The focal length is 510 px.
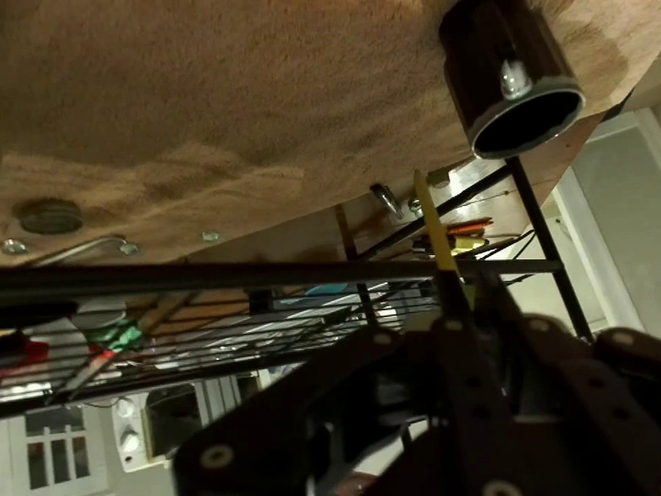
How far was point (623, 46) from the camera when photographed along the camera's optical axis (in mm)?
399

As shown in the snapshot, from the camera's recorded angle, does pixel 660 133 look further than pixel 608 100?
Yes

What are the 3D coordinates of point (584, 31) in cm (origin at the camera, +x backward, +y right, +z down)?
(-36.5, 19.1, -16.3)

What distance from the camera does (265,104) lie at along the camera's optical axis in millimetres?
358

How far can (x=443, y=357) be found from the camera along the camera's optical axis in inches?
4.11

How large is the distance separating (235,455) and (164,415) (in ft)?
3.742

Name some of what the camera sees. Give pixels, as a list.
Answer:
- pencil (436,227)

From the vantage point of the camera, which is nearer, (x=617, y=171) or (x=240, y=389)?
(x=240, y=389)

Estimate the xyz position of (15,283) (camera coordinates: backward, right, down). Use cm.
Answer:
(-20.8, -12.2, 1.4)

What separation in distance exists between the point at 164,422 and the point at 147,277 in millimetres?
990

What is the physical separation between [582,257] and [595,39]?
195.6 cm

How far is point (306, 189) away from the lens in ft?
1.640

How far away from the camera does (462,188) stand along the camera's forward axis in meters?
0.597

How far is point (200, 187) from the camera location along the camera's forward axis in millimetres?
444

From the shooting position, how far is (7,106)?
30.7 cm

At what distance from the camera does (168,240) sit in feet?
1.737

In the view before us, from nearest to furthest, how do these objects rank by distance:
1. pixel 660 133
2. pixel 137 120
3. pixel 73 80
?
pixel 73 80, pixel 137 120, pixel 660 133

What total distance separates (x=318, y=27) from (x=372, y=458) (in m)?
0.257
